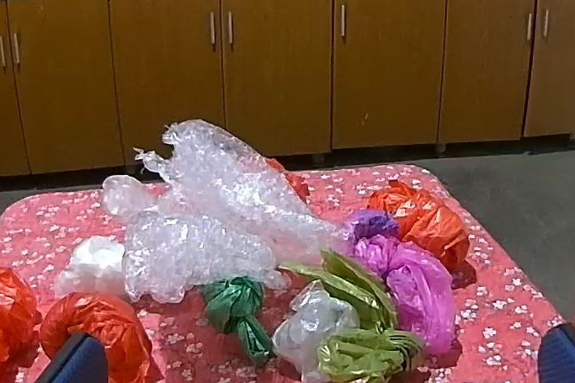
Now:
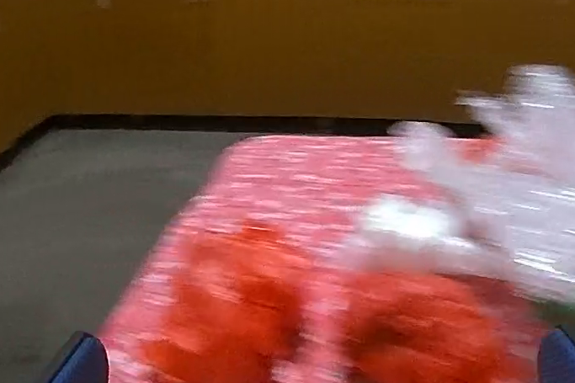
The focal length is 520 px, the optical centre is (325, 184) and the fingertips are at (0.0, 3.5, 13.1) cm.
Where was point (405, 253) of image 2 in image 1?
[101, 280]
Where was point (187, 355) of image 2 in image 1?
out of view
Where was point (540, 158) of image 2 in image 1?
[187, 197]
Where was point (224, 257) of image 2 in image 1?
out of view
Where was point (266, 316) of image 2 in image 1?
out of view
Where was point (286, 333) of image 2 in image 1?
[21, 347]
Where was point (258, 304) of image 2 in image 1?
out of view
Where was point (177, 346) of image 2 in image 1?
out of view
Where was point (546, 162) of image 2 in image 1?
[193, 199]
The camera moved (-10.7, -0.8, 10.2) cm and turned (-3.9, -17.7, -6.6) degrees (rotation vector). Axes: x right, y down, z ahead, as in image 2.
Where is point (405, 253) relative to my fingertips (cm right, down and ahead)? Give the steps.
Match in image 1: (101, 280)
Lens distortion: too large to triangulate
Estimated depth ≈ 32.2 cm
Right of the camera = (x - centre x) * depth / focal length = (405 - 325) * 32.2 / 520 = 5.0 cm
Down from the camera = (y - centre y) * depth / focal length = (253 - 184) * 32.2 / 520 = 4.3 cm
From the fingertips = (right, down, depth) - fingertips = (5.0, 4.3, 32.2) - (0.0, 3.5, 13.1) = (5.0, 0.8, 19.1) cm
Is that point where the fingertips would close? no
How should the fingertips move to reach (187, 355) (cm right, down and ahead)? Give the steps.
Match in image 1: out of view, so can't triangulate
Estimated depth ≈ 24.7 cm
Right of the camera ≈ -7.0 cm
Down from the camera ≈ 8.7 cm
From the fingertips = (right, down, depth) - fingertips = (-7.0, 8.7, 24.7) - (0.0, 3.5, 13.1) = (-7.0, 5.2, 11.6) cm
Is that point where the fingertips would close? no
